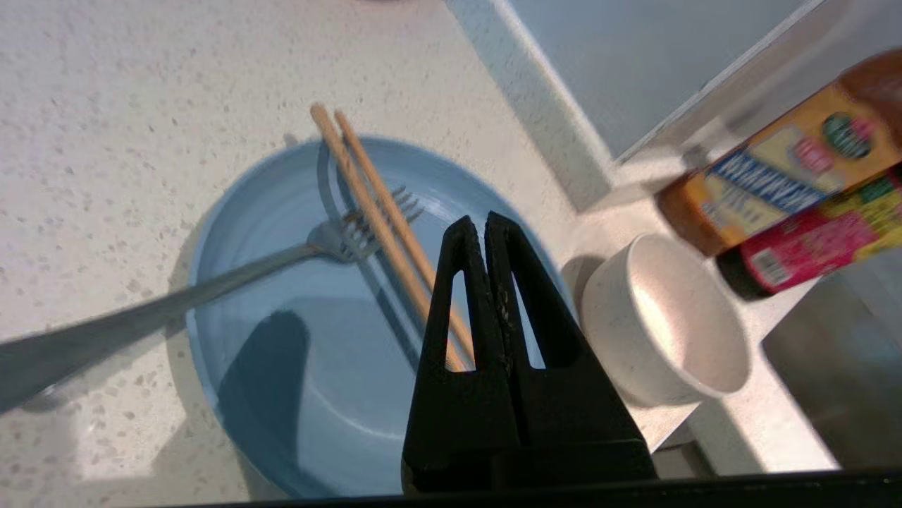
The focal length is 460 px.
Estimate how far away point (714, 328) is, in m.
0.343
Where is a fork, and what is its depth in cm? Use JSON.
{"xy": [45, 357], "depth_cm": 17.8}
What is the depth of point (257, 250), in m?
0.238
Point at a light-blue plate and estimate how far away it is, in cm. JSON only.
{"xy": [305, 343], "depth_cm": 22.8}
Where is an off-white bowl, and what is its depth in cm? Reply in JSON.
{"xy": [637, 336], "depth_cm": 28.1}
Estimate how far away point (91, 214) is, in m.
0.212
